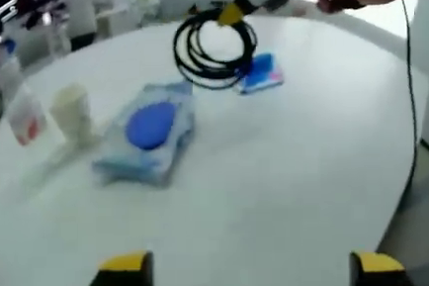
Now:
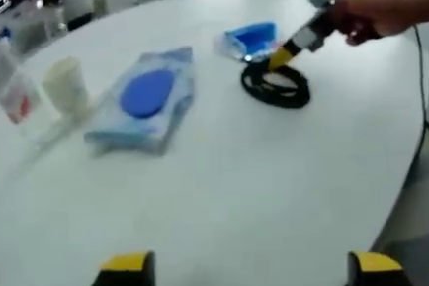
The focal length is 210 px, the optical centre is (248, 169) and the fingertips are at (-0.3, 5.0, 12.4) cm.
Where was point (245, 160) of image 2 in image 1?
[245, 193]
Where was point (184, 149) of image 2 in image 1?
[187, 181]
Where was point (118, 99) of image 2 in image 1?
[123, 129]
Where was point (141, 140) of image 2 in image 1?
[146, 173]
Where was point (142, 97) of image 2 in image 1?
[146, 129]
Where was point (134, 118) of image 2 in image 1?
[139, 149]
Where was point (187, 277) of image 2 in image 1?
out of view
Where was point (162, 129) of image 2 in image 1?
[166, 162]
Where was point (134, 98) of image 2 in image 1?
[139, 129]
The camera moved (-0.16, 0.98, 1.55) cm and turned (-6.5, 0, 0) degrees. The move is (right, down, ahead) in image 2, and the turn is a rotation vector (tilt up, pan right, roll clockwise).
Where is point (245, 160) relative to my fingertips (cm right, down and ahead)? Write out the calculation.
Same point in image 1: (245, 193)
Lens distortion: small
With the camera's turn undone = (245, 193) rotated by (6.5, 0, 0) degrees = (245, 169)
Parallax in y = 169 - 160 = 9 px, too small to triangulate
Depth: about 21.7 cm
Right of the camera = (x - centre x) * depth / focal length = (245 - 248) * 21.7 / 210 = -0.3 cm
Down from the camera = (y - centre y) * depth / focal length = (160 - 169) * 21.7 / 210 = -0.9 cm
Offset = (right, down, depth) - fingertips = (-0.3, -0.9, 21.7) - (-0.3, 5.0, 12.4) = (0.0, -5.9, 9.3) cm
If I closed now, would that point be between the fingertips? no
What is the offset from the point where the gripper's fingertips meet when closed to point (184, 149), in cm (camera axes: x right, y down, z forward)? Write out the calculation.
Same point in image 1: (187, 181)
Lens distortion: small
With the camera's turn undone = (187, 181) rotated by (6.5, 0, 0) degrees = (187, 157)
Parallax in y = 157 - 149 = 8 px, too small to triangulate
Depth: about 21.7 cm
Right of the camera: about -6.8 cm
Down from the camera: about -2.1 cm
Offset = (right, down, depth) - fingertips = (-6.8, -2.1, 21.7) - (-0.3, 5.0, 12.4) = (-6.5, -7.1, 9.3) cm
If I closed now, would that point be between the fingertips? no
